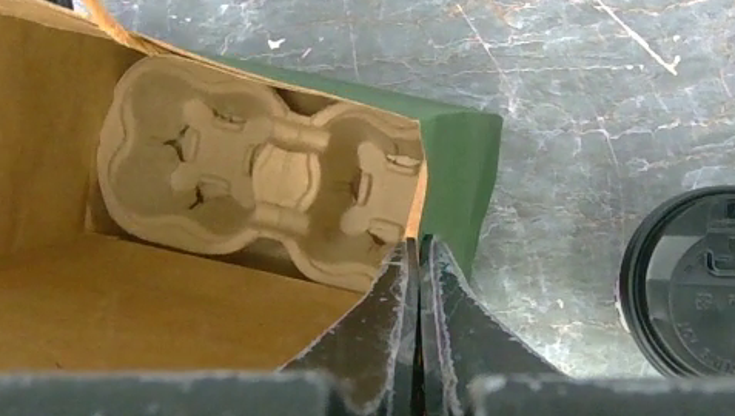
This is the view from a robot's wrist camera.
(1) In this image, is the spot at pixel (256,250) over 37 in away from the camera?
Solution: no
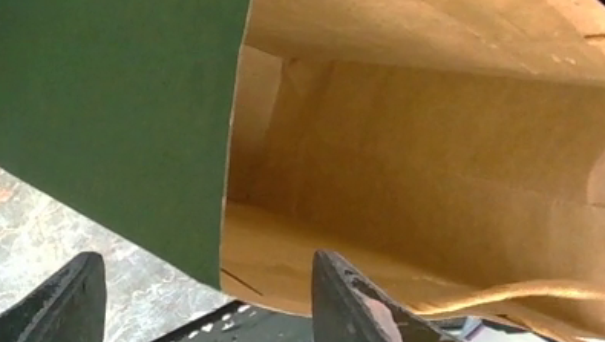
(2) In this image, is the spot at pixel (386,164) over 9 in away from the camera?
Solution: yes
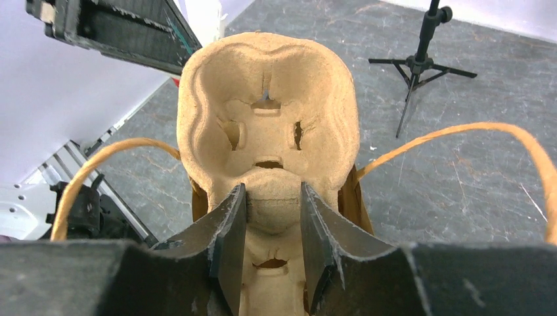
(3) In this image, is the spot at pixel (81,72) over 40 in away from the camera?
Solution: no
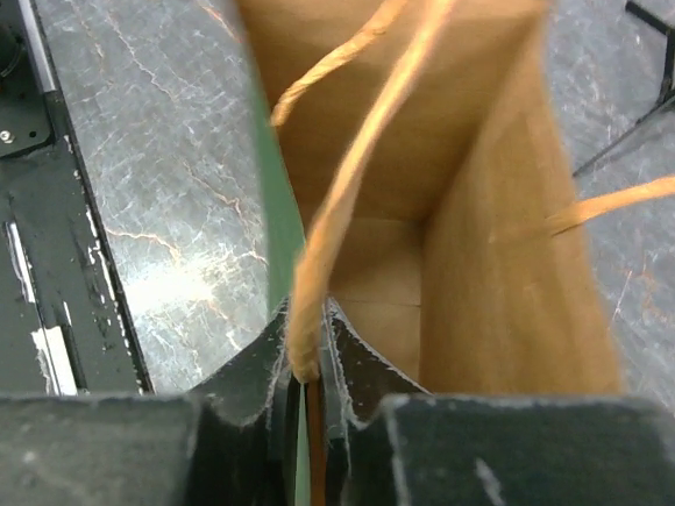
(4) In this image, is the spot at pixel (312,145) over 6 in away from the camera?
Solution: yes
